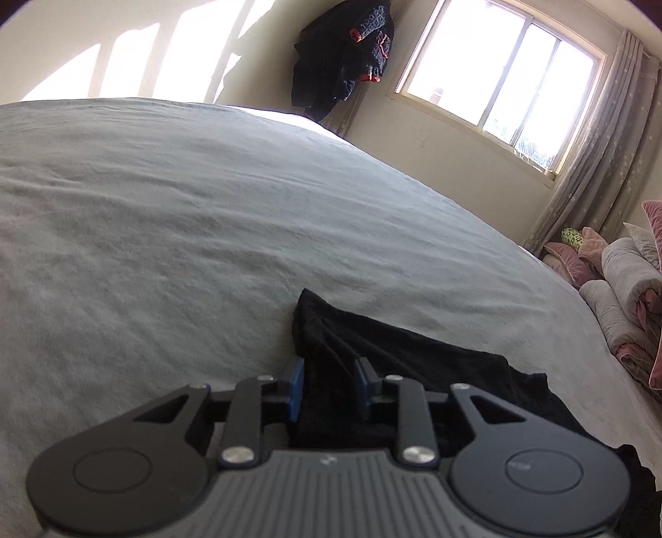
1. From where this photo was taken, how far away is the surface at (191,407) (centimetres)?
8 centimetres
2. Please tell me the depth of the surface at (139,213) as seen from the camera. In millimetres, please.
213 millimetres
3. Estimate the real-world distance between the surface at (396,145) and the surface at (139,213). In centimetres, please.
224 centimetres
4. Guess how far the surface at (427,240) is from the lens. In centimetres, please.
49 centimetres
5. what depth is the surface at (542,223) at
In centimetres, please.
169 centimetres
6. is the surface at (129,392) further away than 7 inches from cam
no
